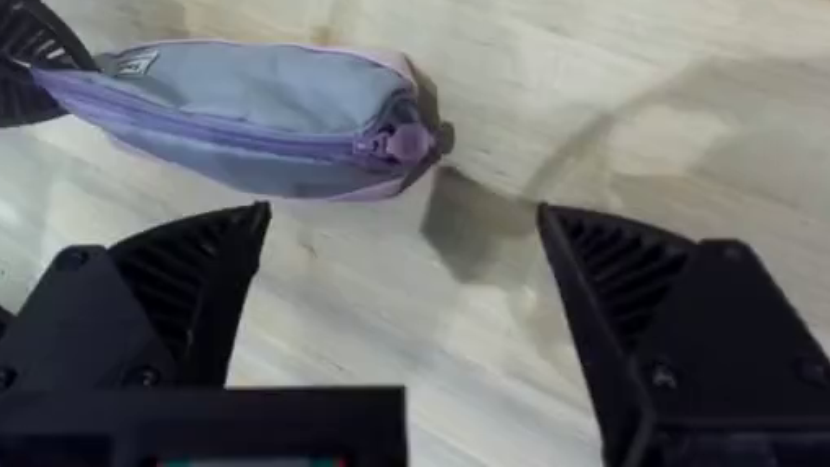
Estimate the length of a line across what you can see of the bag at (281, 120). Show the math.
True span ≈ 18.4 cm
Edge pixels: (68, 110), (427, 127)
Span in the image = √((427 - 68)² + (127 - 110)²) = 359 px
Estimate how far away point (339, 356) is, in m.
0.368
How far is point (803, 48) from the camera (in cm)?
26.2
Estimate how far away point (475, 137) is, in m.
0.323
